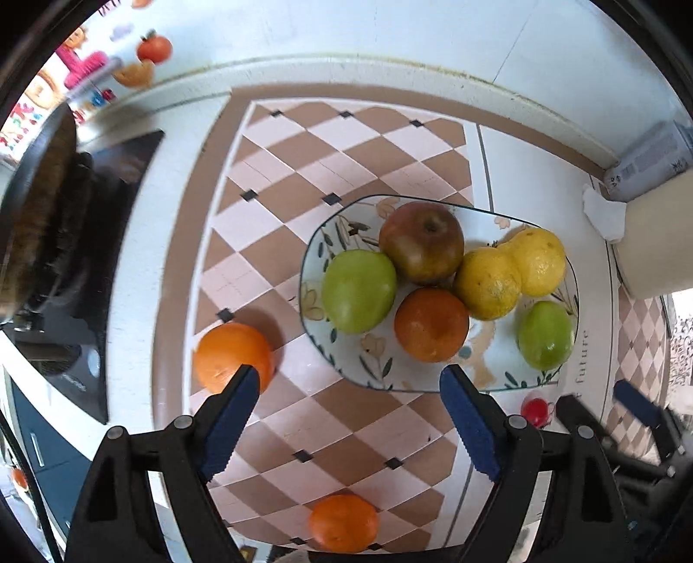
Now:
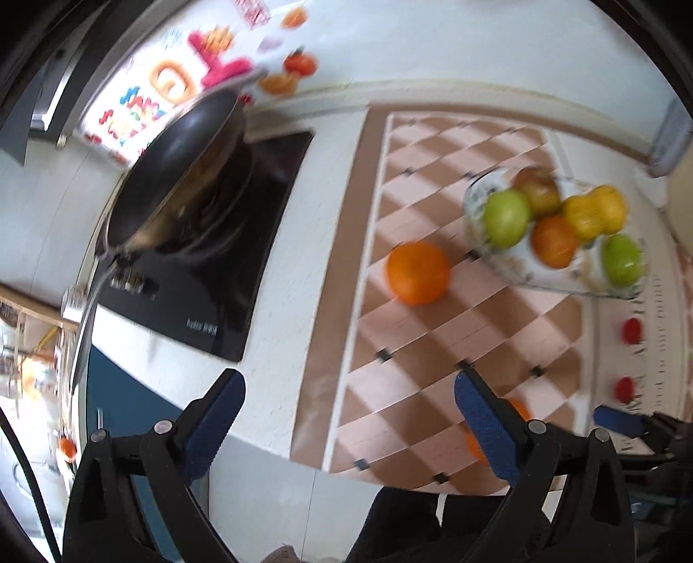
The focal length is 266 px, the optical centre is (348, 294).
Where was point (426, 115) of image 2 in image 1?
[299, 102]
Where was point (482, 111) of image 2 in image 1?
[380, 94]
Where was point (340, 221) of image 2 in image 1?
[167, 272]
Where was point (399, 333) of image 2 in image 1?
hidden
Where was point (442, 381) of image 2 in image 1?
[280, 468]
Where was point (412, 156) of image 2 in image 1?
[260, 169]
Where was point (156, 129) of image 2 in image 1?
[34, 133]
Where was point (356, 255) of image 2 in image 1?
[181, 320]
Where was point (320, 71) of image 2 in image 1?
[175, 55]
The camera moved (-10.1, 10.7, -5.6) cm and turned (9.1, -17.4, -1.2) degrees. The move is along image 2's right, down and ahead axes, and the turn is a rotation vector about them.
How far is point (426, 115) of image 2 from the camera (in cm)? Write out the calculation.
Same point in image 1: (299, 102)
Lens distortion: too large to triangulate
Estimated depth ≈ 35.8 cm
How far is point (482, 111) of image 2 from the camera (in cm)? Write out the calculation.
Same point in image 1: (380, 94)
Lens distortion: too large to triangulate
Estimated depth ≈ 33.2 cm
